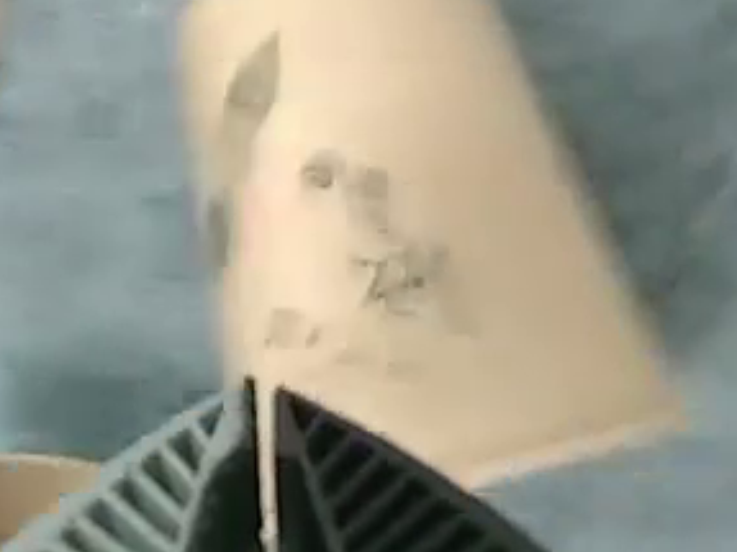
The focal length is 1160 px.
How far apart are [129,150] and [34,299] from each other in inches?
1.41

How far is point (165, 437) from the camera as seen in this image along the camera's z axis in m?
0.115

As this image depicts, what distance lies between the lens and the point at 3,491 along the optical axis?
215 millimetres

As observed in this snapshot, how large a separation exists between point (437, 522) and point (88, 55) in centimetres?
15.7

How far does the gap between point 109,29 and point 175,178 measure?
0.106ft

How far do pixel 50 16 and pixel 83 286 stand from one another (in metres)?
0.054

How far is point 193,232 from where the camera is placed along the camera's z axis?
232mm

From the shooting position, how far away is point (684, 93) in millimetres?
218

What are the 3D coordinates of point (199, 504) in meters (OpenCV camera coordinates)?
(-0.015, 0.021, 0.105)

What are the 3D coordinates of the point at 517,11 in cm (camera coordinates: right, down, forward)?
(2.8, -5.0, 22.0)

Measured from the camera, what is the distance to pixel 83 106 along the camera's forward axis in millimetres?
233

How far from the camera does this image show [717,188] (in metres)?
0.218

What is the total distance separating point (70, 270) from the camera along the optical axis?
0.234 m

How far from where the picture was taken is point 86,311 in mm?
234

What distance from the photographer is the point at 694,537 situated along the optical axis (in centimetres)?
22.0

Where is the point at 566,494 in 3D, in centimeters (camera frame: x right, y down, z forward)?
(3.8, 4.2, 22.5)

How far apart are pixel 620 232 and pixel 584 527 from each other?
0.189 ft

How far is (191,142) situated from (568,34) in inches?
2.91
